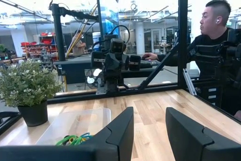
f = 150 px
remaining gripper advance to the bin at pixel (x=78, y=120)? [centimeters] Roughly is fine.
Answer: 26
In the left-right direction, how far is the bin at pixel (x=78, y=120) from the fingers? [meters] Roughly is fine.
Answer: 0.17 to the left
